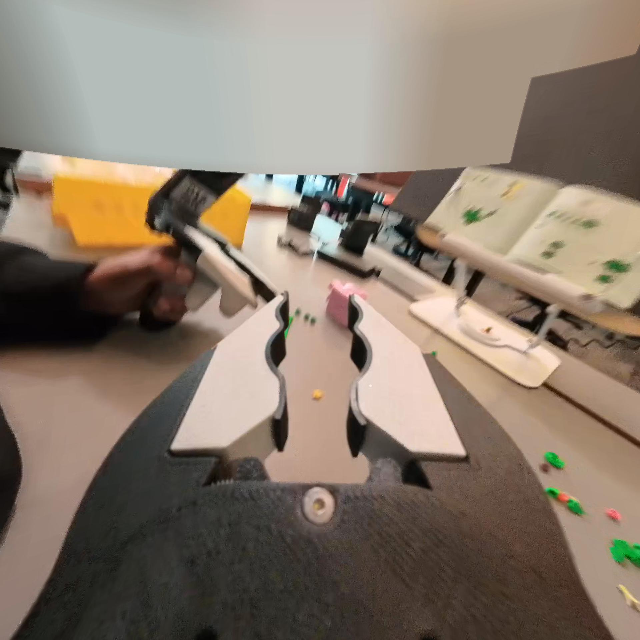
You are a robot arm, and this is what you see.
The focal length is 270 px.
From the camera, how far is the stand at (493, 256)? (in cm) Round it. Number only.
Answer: 36
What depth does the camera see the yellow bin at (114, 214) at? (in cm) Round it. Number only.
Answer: 42
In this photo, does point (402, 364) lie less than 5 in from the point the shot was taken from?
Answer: yep
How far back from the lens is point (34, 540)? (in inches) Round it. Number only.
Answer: 6
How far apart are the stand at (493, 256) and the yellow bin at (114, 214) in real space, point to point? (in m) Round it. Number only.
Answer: 0.56
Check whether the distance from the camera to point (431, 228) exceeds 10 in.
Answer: yep
